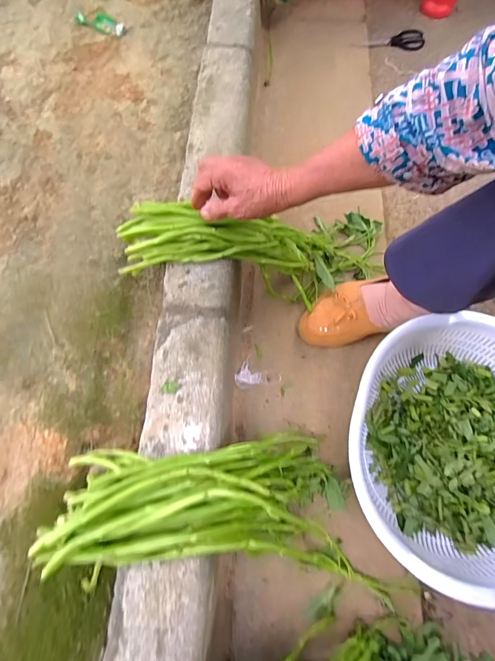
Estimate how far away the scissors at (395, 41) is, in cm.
88.9
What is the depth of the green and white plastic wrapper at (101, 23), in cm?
82.2
